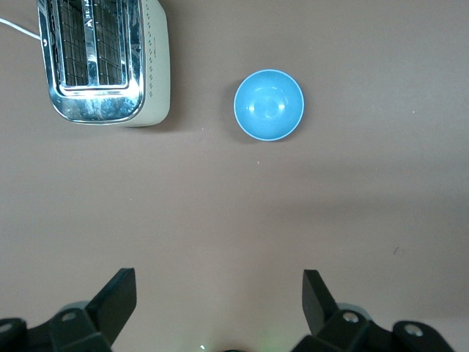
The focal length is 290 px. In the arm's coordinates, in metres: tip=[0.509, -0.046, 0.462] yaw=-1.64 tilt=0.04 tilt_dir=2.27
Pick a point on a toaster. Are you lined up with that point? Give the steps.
Toaster: pixel (106, 47)
Spot straight below the gripper: (238, 182)
Gap right in the picture: about -0.201 m
Gap up in the picture: about 0.239 m
Picture right, in the arm's axes = (cos(yaw), sin(yaw)) = (cos(-1.64), sin(-1.64)) = (-0.069, -0.998)
Picture up, in the arm's axes = (-sin(yaw), cos(yaw)) = (0.998, -0.069)
Move = gap right * picture right + gap up * picture up = -0.201 * (-0.069, -0.998) + 0.239 * (0.998, -0.069) = (0.252, 0.184) m
Target = tip + move = (0.509, -0.046) + (0.252, 0.184) = (0.761, 0.138) m
Distance to move = sqrt(0.252^2 + 0.184^2) = 0.312 m
Lined up (within 0.02 m)? 0.312 >= 0.02, so no
